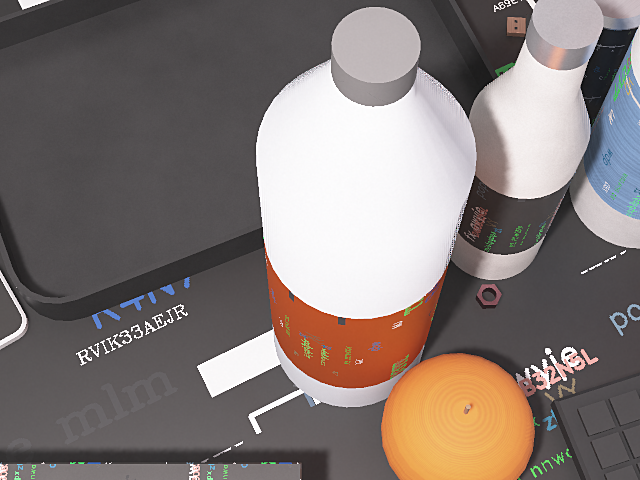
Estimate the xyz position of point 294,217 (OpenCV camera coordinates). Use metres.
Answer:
(-0.010, -0.009, 0.447)

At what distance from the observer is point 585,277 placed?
2.271ft

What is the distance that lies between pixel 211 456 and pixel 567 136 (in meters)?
0.266

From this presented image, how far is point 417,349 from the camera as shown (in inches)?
24.16

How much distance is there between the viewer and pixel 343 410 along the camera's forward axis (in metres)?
0.660

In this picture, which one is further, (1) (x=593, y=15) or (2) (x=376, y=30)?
(1) (x=593, y=15)

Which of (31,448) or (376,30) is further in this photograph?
(31,448)

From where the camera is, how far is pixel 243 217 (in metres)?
0.703

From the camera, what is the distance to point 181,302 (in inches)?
26.95

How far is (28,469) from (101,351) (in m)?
0.113

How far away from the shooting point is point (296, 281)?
19.83 inches

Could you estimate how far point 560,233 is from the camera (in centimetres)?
70.3

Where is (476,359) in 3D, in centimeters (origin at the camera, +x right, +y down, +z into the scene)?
(8.2, 6.3, 60.9)

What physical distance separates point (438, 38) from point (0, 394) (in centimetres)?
35.1

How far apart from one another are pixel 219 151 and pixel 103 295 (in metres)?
0.120

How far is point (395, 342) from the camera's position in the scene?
1.848ft

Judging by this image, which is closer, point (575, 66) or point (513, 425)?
point (575, 66)
